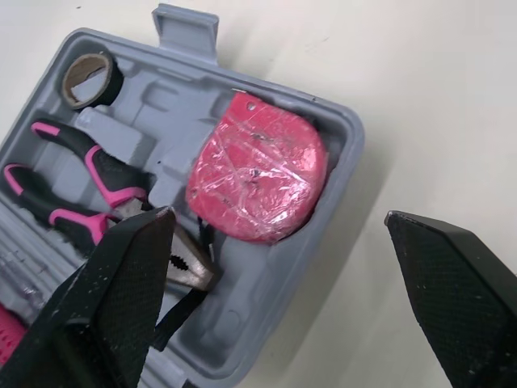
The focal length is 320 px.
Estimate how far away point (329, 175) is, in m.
0.12
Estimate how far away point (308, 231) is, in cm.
11.6
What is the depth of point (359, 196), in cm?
13.2
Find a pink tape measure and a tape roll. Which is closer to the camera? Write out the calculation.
Pink tape measure: at (258, 166), depth ≈ 12.7 cm
Tape roll: at (89, 77), depth ≈ 19.8 cm
Compare the depths: 12.7 < 19.8
Closer: pink tape measure
